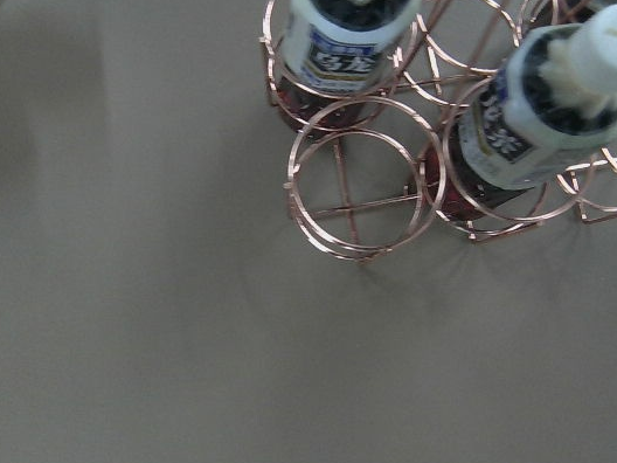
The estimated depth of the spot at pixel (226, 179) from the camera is 41.4 centimeters.
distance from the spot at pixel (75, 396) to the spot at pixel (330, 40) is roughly 30.0 centimeters
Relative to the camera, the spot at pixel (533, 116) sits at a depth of 24.5 centimeters.
